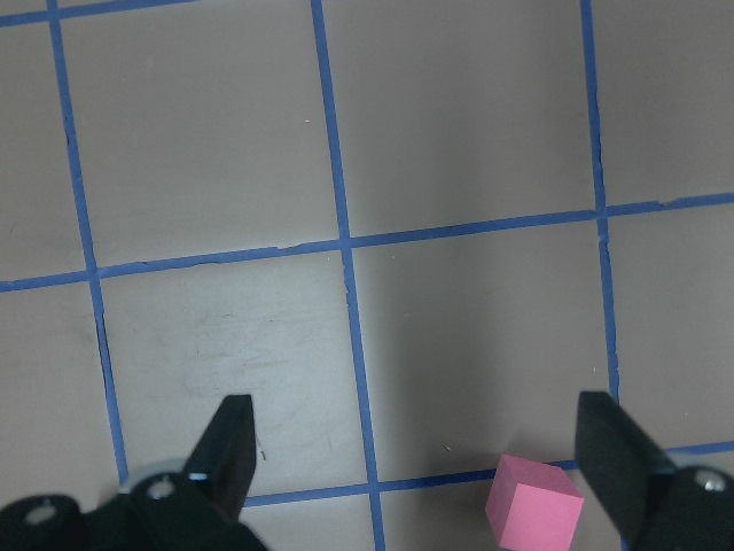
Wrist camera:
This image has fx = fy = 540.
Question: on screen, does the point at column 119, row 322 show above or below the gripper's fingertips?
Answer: The point at column 119, row 322 appears above the gripper's fingertips in the picture.

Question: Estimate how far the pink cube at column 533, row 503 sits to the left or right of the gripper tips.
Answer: Something like 11.6 cm right.

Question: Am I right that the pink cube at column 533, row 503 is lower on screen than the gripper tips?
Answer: Yes.

